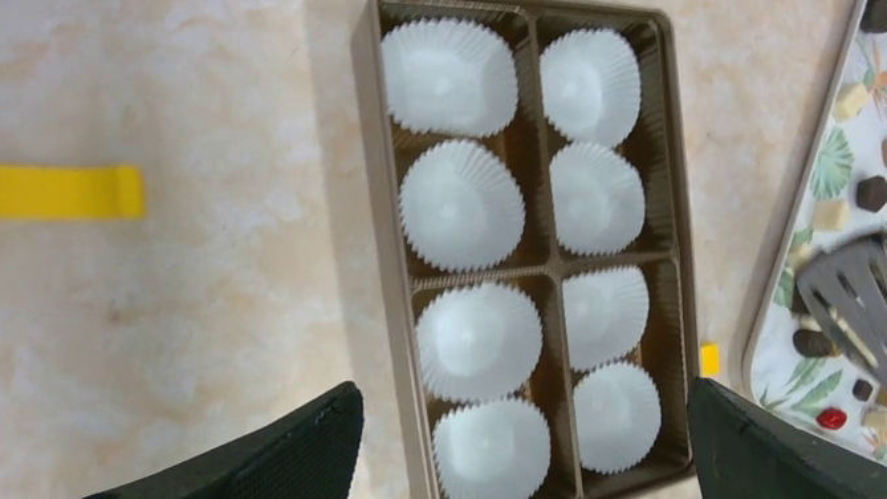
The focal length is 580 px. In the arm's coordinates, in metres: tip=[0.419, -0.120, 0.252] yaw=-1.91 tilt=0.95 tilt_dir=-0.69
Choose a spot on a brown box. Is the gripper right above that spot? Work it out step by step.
Brown box: at (517, 25)
Spot straight below the gripper: (365, 348)
Offset right in the image ~ 0.080 m
Offset up in the image ~ 0.197 m
Image right, in the arm's axes = (cos(yaw), sin(yaw)) = (cos(-1.91), sin(-1.91)) = (-0.333, -0.943)
Image up, in the arm's axes = (-sin(yaw), cos(yaw)) = (0.943, -0.333)
Move = offset right * image right + offset up * image up = 0.080 * (-0.333, -0.943) + 0.197 * (0.943, -0.333) = (0.159, -0.141) m
New position = tip + move = (0.419, -0.120) + (0.159, -0.141) = (0.578, -0.261) m
Distance to move = sqrt(0.159**2 + (-0.141)**2) = 0.213 m
Lined up (within 0.02 m)? 0.213 >= 0.02, so no
